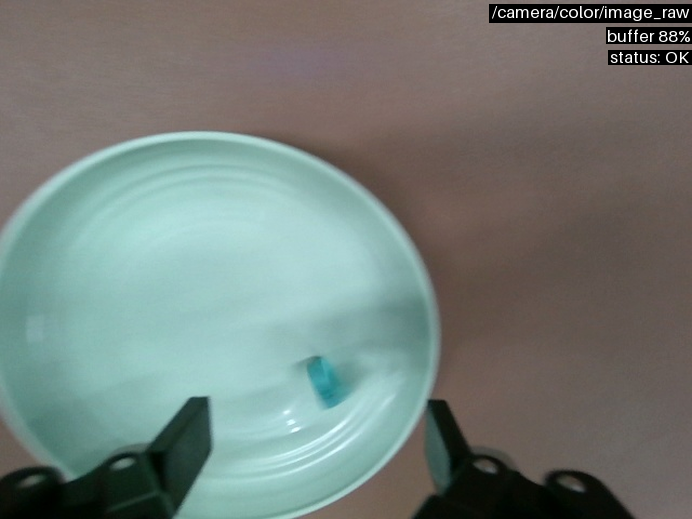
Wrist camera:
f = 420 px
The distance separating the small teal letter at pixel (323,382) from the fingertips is 0.049m.
